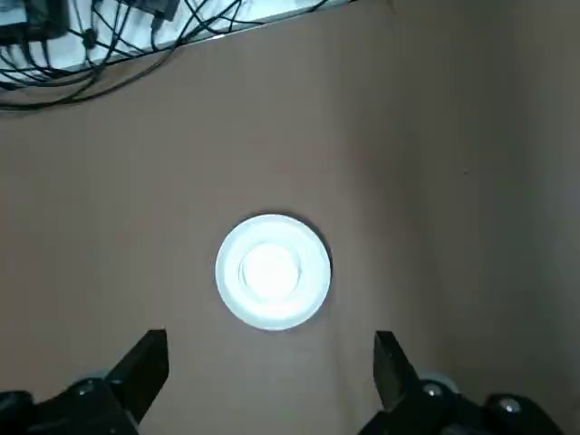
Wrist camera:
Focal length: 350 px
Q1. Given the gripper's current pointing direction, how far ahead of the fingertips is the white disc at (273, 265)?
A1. 417mm in the pointing direction.

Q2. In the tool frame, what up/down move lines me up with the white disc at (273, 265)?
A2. The gripper should go 73mm down.

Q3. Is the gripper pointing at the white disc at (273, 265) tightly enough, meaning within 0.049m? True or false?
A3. False.

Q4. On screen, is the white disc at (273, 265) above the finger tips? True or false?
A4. True.

